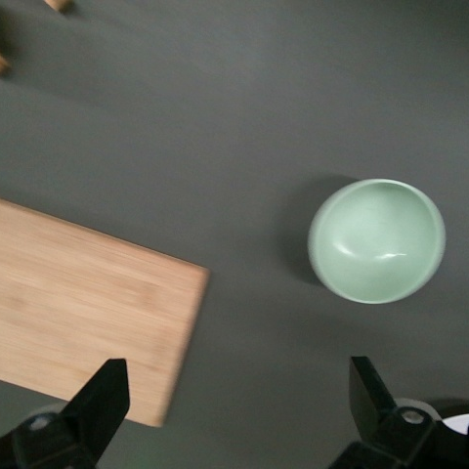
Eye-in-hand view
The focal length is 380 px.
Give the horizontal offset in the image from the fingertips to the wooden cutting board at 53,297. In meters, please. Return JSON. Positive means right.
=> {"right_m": -0.251}
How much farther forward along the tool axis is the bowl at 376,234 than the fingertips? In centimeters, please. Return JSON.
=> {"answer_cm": 28.3}
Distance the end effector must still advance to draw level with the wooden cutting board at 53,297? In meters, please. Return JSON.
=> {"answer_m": 0.299}
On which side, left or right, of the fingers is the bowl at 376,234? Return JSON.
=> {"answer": "right"}
